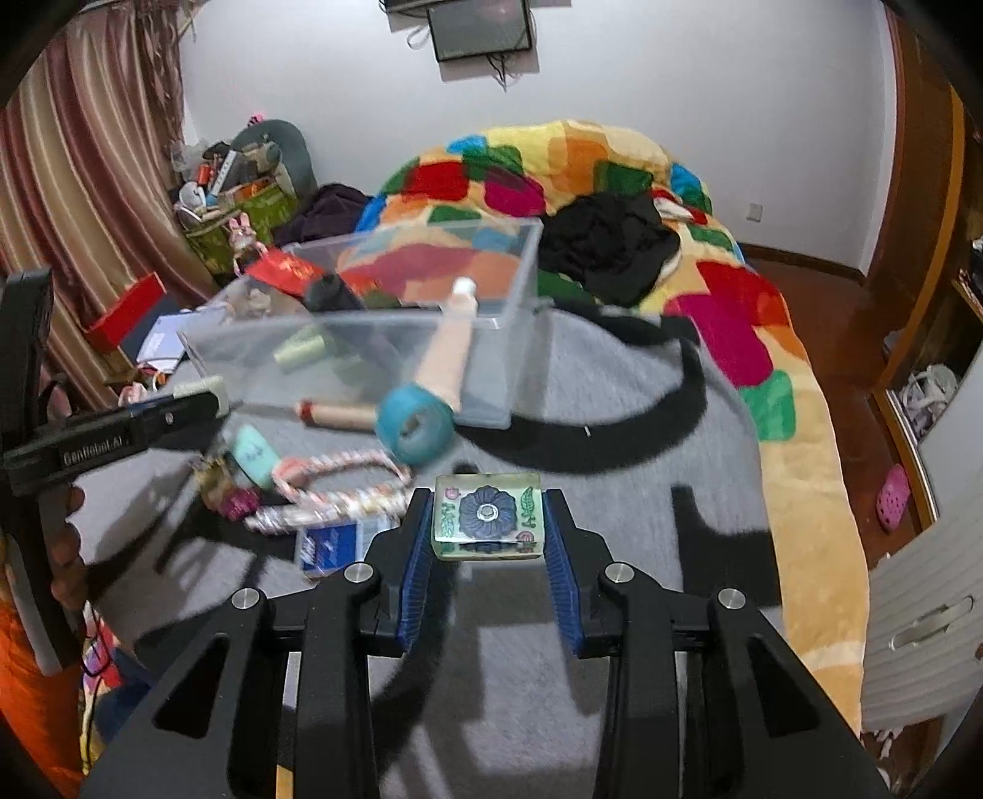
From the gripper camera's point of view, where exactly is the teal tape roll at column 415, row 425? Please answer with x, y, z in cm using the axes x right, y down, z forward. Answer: (-3.3, 0.9, 18.4)
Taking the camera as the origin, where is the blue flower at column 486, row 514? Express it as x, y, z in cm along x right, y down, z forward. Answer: (0.1, 3.2, 11.2)
